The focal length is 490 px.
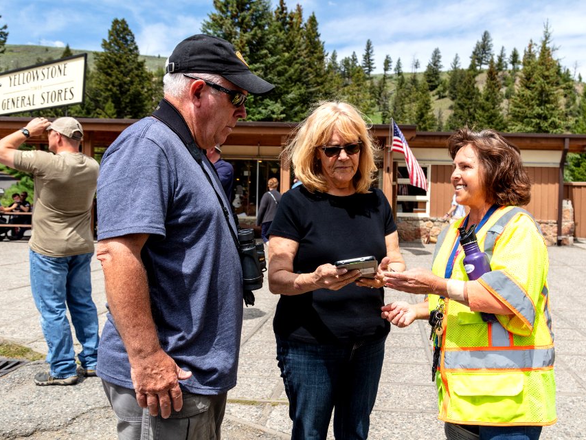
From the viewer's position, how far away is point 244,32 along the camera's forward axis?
121ft

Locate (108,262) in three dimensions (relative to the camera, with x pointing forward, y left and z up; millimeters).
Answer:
(1431, 535, -122)

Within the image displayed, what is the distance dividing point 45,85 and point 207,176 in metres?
12.6

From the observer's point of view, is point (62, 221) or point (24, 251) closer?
point (62, 221)

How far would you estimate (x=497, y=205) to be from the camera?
1.99m

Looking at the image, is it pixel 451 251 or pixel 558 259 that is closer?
pixel 451 251

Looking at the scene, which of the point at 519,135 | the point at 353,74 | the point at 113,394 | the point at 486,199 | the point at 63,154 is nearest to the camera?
the point at 113,394

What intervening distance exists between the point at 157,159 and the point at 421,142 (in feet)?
49.0

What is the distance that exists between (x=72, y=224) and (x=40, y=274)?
1.48 ft

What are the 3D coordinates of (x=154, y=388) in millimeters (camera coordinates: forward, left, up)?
(1468, 413, -501)

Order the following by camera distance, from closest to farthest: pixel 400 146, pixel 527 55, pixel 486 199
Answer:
pixel 486 199
pixel 400 146
pixel 527 55

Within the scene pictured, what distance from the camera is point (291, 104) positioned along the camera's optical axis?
38609mm

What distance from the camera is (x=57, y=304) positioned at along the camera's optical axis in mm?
3868

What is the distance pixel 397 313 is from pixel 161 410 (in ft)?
3.59

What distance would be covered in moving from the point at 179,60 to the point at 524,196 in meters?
1.41

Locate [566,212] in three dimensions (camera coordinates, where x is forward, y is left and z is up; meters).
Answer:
(16.03, -9.10, 0.24)

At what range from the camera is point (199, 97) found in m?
1.70

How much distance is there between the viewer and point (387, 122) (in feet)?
223

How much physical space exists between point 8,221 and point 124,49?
44471mm

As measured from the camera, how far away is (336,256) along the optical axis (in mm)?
2169

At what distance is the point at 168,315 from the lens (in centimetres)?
154

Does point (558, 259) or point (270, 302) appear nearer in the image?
point (270, 302)

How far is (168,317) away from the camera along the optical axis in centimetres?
154
